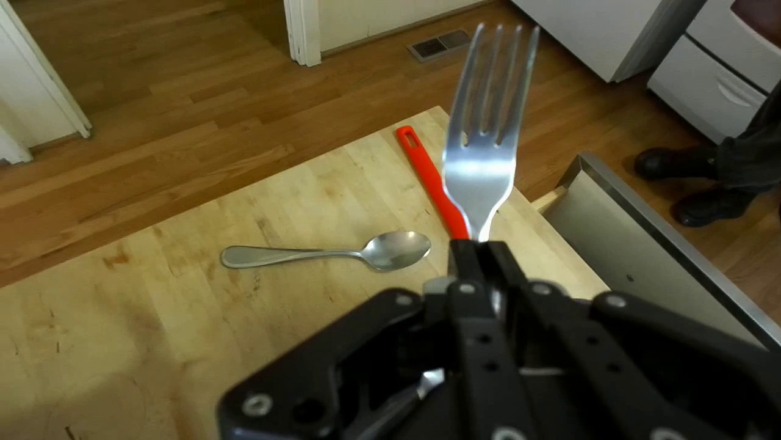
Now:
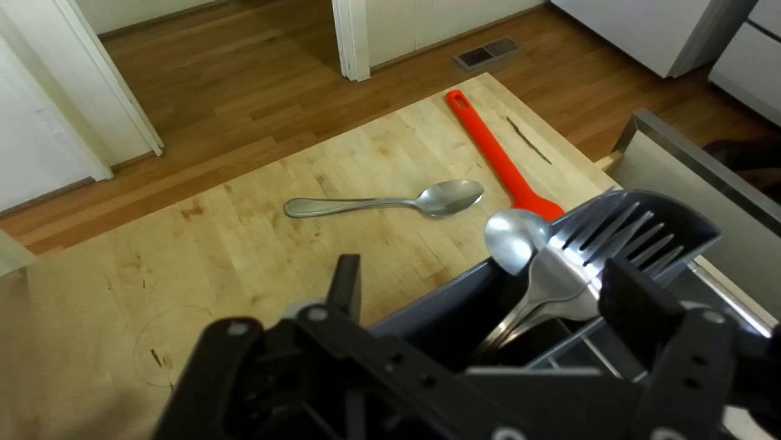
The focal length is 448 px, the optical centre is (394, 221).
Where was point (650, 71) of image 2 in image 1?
[595, 74]
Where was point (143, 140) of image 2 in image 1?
[67, 120]
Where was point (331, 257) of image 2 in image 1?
[270, 316]
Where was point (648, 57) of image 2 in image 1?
[594, 60]
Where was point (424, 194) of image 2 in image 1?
[370, 246]
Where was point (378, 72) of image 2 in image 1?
[329, 57]
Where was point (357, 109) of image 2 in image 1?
[306, 96]
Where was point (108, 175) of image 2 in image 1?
[26, 157]
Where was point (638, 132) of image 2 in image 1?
[581, 171]
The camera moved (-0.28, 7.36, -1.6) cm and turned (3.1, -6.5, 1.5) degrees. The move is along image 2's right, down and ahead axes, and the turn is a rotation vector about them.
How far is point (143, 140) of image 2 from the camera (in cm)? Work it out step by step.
Match in image 1: (67, 120)
Lens distortion: small
Without the rotation = (67, 120) rotated by (-3.1, 6.5, -1.5) degrees = (140, 159)
Shift in y = 159 − 140 = 19 px
Pixels from centre = 159 − 221 = -62 px
Depth = (focal length × move down − pixels from centre × move ahead) / shift = (448 × 7.36 − (-62) × (-1.6)) / 19 = (3297.28 − 99.2) / 19 = 3198.08 / 19 = 168.3 cm
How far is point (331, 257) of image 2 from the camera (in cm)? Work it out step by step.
Match in image 1: (270, 316)
Lens distortion: small
Without the rotation = (270, 316) rotated by (-3.1, 6.5, -1.5) degrees = (325, 342)
Shift in y = 342 − 257 = 85 px
Pixels from centre = 342 − 221 = 121 px
Depth = (focal length × move down − pixels from centre × move ahead) / shift = (448 × 7.36 − 121 × (-1.6)) / 85 = (3297.28 − (-193.6)) / 85 = 3490.88 / 85 = 41.1 cm
